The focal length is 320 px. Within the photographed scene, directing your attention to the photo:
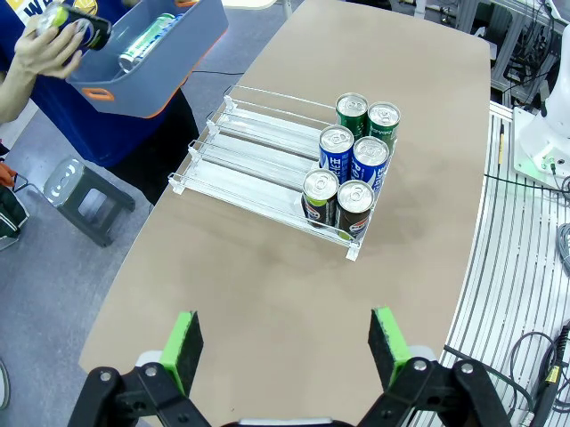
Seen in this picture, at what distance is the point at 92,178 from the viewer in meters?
1.350

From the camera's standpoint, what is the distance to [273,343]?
1.592 ft

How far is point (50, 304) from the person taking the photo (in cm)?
146.7

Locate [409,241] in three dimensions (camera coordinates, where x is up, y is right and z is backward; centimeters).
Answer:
(-4.5, 21.3, -52.5)

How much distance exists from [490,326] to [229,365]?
0.537 m

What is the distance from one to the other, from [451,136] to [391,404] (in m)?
0.651

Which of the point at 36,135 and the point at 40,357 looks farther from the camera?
the point at 36,135

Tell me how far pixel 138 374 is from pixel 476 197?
2.038 ft

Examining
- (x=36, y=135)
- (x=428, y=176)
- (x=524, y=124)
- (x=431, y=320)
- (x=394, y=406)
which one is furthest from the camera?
(x=36, y=135)

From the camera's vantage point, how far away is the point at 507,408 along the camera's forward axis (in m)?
0.469

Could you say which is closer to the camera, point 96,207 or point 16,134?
point 96,207

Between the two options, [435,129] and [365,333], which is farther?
[435,129]

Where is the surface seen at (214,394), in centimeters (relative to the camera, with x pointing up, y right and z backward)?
(-29.4, -11.8, -45.9)

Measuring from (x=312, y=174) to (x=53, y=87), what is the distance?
0.523 m

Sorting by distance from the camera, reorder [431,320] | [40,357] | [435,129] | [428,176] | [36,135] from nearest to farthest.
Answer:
[431,320]
[428,176]
[435,129]
[40,357]
[36,135]

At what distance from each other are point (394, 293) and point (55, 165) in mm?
2391

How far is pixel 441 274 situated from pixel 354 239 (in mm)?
164

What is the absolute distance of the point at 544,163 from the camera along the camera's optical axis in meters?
0.650

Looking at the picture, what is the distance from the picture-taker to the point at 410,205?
1.812 feet

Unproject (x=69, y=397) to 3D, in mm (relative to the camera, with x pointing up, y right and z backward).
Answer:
(-981, -1170, -1234)

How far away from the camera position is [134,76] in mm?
383

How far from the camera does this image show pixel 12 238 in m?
1.622

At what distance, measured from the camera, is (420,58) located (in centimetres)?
70.2
